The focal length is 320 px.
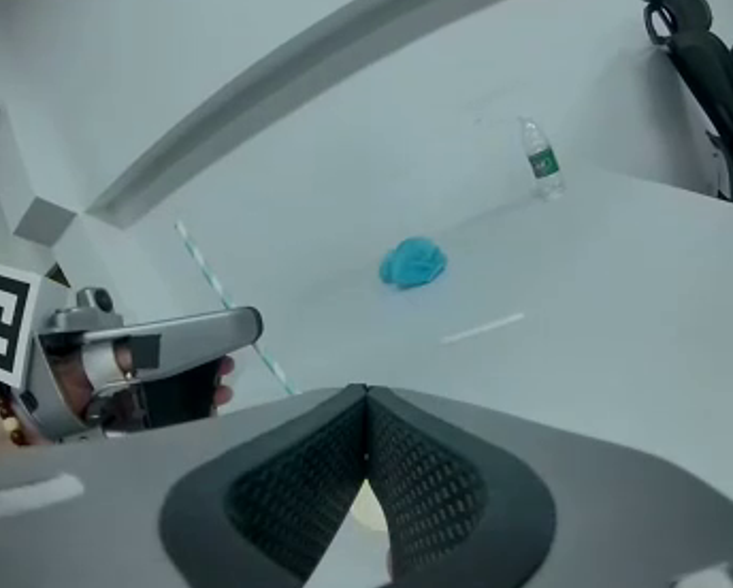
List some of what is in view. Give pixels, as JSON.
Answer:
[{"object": "straw", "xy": [214, 284]}, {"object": "cup", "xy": [363, 505]}]

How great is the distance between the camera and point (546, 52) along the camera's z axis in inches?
29.97

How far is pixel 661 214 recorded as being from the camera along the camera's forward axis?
41.2 cm

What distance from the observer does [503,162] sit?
940 mm

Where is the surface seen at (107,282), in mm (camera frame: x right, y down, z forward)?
(-1183, -11, 1263)

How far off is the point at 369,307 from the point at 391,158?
1.782ft

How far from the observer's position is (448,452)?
7.4cm

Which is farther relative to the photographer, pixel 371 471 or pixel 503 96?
pixel 503 96

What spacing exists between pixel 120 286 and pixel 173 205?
1.526 ft

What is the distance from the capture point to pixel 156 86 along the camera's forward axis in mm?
869

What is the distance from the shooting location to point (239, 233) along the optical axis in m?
1.20

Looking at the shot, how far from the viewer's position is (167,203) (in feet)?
3.95

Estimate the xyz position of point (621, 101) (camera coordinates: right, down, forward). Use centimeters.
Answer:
(86.0, -60.8, 77.8)

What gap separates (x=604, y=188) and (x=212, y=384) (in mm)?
813

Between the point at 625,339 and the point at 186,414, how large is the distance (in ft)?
1.35

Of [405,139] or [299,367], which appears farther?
[405,139]

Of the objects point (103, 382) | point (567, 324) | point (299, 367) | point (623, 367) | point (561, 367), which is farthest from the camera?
point (299, 367)

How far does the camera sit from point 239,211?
116.2cm
